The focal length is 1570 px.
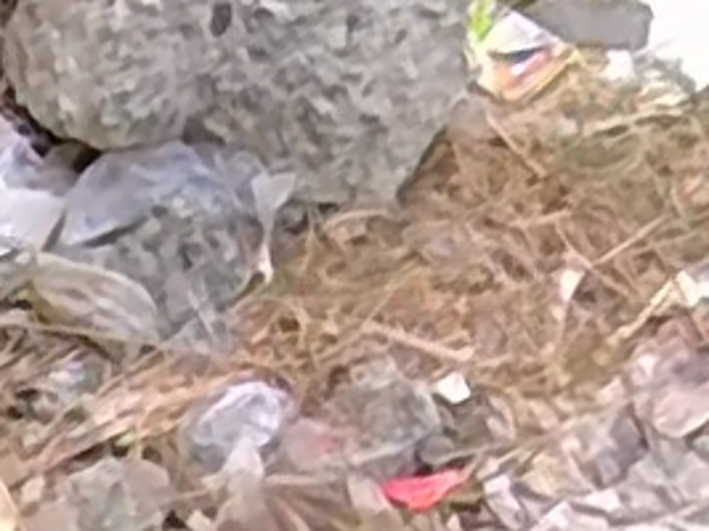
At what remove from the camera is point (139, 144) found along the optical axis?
1.14 metres

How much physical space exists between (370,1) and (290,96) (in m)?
0.09

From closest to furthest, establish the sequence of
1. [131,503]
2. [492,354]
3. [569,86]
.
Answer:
[131,503], [492,354], [569,86]

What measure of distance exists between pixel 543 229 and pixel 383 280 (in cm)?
12.8

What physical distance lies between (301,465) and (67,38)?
1.237ft

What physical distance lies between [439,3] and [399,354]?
245 millimetres

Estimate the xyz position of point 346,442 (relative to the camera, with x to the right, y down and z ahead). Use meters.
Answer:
(-0.006, 0.113, 1.017)

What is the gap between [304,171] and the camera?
1.16 metres

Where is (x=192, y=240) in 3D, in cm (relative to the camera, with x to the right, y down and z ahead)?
(-11.3, -1.8, 109.4)

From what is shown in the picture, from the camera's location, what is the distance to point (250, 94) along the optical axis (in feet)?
3.66

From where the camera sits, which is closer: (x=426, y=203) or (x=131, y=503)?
(x=131, y=503)

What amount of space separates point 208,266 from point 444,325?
6.69 inches

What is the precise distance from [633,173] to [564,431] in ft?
0.84

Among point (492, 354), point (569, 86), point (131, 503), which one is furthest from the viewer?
point (569, 86)

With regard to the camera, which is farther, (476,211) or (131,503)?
(476,211)

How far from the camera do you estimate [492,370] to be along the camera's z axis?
1.10 meters

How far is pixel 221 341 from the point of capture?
108.3 centimetres

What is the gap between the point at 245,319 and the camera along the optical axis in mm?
1100

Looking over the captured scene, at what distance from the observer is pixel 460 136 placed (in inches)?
48.74

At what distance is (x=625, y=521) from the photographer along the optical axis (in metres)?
0.99

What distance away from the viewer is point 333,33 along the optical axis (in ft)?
3.58

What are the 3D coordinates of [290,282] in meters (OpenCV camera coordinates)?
(-0.046, 0.012, 1.128)
